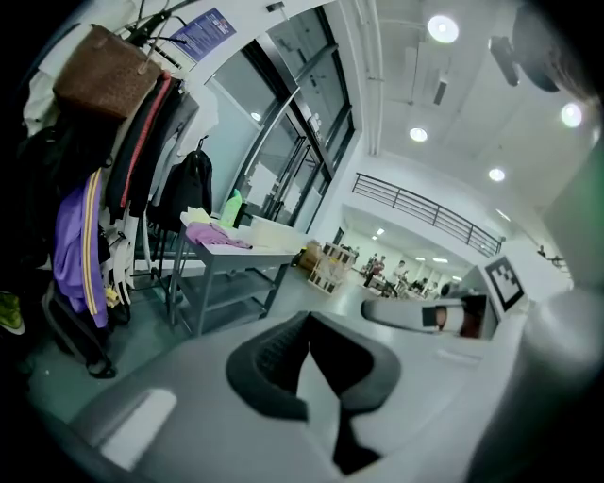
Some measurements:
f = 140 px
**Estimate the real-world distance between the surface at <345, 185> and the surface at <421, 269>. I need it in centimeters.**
about 431.3 centimeters

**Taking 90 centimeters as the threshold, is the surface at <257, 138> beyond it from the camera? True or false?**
true

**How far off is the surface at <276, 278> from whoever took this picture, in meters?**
about 1.144 meters

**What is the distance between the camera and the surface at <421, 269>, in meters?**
about 4.604 meters

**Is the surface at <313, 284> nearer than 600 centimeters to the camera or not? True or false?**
true

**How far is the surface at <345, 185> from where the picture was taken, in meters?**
about 4.271 meters

